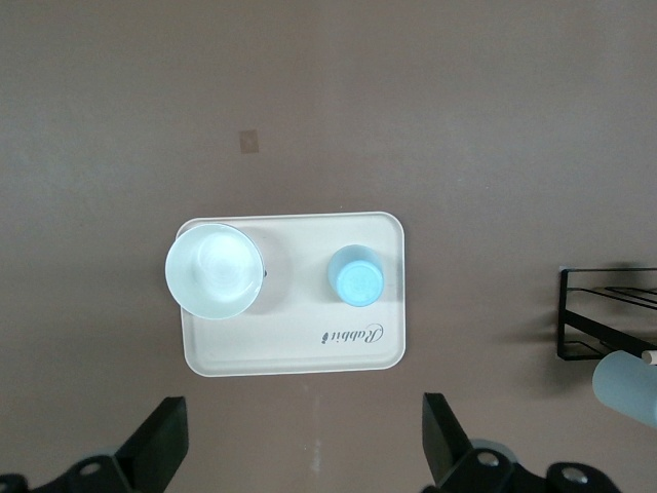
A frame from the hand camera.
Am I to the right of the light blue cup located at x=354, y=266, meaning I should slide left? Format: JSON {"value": false}
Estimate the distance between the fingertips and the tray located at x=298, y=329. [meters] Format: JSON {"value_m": 0.396}
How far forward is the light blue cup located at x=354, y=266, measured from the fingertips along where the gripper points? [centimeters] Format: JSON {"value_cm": 27.1}
